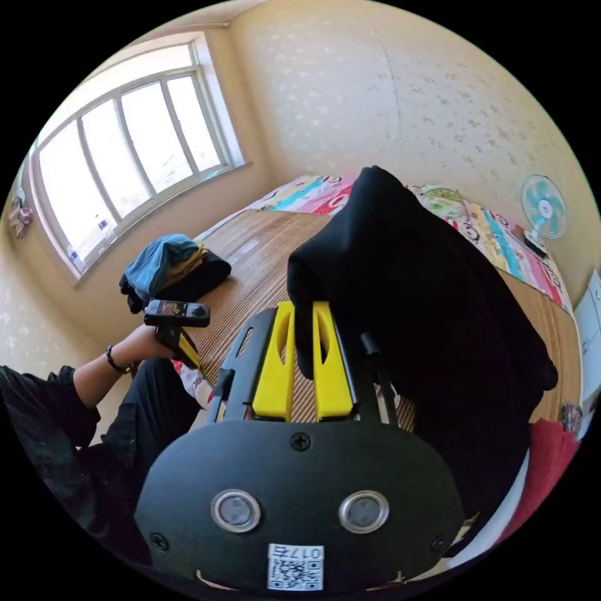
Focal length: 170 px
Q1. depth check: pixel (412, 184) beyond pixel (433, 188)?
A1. Yep.

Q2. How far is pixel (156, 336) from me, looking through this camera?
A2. It's about 26.5 centimeters away.

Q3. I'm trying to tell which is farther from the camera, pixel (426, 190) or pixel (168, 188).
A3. pixel (168, 188)

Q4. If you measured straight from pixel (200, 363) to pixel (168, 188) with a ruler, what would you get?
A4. 167.6 centimeters

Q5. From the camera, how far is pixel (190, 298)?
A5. It's 56.4 centimeters away.

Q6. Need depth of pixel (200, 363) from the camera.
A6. 41.4 centimeters, roughly.

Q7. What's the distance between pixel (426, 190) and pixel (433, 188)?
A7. approx 5.2 centimeters

